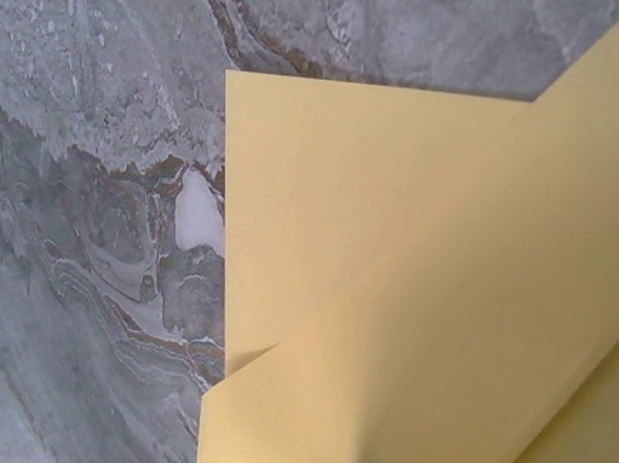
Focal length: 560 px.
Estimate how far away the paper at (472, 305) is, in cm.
7.6
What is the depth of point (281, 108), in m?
0.09
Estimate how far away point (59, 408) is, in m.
0.22
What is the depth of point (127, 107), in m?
0.13
